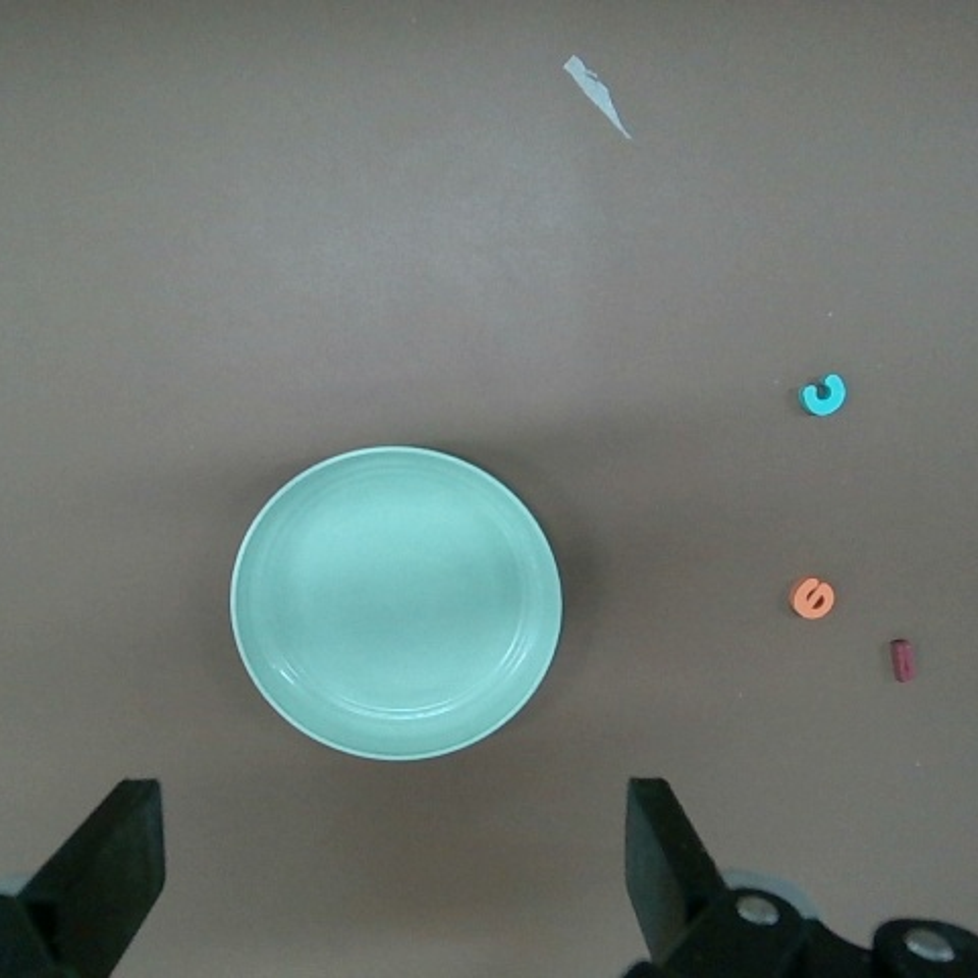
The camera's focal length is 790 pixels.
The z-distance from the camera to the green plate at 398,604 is 49.3 centimetres.
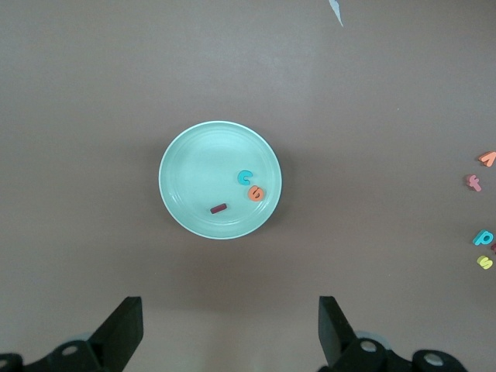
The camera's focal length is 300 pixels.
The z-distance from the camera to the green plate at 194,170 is 49.9 centimetres.
